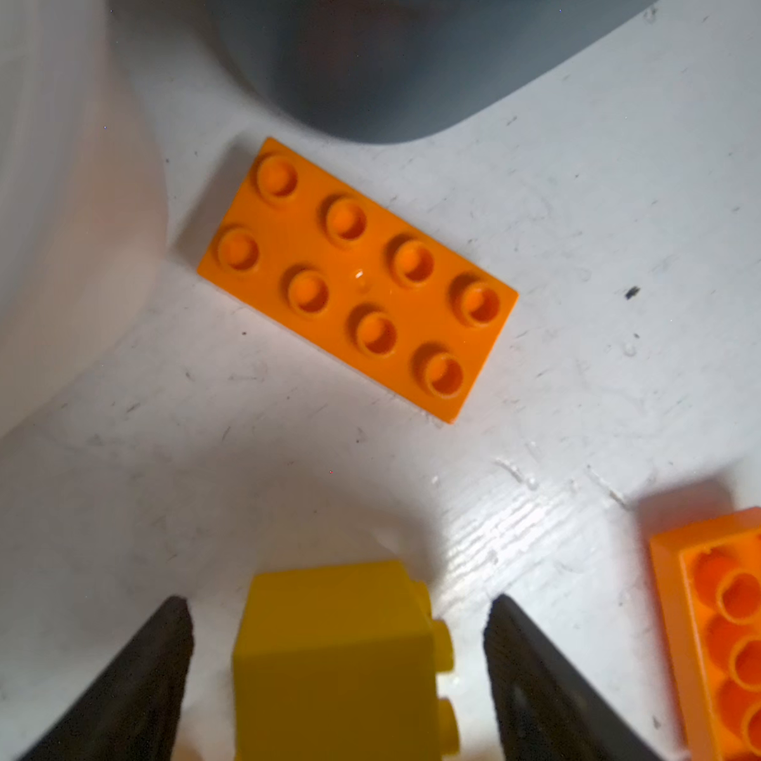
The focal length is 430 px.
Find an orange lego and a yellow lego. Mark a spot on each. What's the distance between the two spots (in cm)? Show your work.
Orange lego: at (359, 276), depth ≈ 9.2 cm
Yellow lego: at (335, 658), depth ≈ 8.0 cm
Difference across the image ≈ 6.9 cm
Depth difference = 9.2 - 8.0 = 1.2 cm
Distance = √(difference across the image² + depth difference²) = √(6.9² + 1.2²) = 7.0 cm
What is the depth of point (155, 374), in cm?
10.8
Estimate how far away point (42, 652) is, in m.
0.107
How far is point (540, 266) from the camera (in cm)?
11.3
